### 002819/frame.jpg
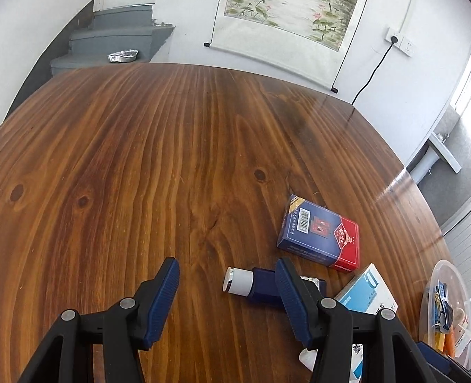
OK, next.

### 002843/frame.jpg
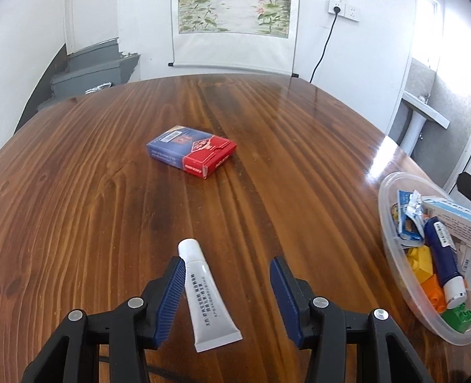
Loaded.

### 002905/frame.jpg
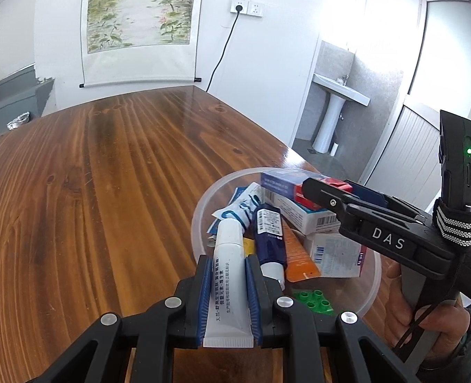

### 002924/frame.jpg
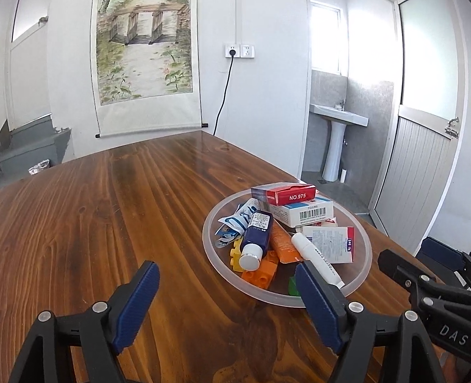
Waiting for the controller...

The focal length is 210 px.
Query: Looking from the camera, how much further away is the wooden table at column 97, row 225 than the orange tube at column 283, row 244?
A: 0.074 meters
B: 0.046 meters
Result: A
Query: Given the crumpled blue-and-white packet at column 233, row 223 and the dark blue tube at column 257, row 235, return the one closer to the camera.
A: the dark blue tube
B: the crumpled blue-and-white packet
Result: A
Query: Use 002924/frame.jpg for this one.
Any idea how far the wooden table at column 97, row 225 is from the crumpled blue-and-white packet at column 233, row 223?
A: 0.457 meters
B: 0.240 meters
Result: B
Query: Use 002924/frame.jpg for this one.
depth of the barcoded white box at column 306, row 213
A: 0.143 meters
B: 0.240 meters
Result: B
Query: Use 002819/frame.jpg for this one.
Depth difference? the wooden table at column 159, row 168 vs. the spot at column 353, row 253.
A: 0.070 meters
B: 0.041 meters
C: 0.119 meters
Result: B
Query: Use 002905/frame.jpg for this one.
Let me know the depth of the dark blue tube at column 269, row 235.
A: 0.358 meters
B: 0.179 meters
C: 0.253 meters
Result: B
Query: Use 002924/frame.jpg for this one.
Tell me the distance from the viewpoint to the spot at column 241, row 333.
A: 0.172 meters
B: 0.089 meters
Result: A
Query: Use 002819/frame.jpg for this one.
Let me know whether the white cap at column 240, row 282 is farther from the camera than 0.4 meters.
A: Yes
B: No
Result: B
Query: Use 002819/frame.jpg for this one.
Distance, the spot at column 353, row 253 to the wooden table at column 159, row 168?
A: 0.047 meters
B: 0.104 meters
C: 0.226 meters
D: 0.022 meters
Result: C
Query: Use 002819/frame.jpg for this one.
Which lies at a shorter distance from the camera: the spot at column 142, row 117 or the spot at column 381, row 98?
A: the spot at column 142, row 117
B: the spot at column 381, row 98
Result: A
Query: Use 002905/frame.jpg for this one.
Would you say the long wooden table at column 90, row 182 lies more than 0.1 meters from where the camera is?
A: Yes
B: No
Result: A
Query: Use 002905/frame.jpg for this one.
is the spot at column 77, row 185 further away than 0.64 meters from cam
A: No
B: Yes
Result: A
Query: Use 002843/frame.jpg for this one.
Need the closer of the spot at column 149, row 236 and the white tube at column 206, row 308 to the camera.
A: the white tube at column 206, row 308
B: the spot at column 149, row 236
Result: A
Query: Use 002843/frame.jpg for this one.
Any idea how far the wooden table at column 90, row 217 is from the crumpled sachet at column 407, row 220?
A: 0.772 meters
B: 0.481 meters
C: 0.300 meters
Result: C
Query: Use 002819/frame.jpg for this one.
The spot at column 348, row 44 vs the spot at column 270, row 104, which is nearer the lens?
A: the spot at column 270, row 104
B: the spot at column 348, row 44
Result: A
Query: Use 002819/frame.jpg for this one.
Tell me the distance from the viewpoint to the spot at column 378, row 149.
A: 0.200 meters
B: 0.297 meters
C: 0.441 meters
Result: C
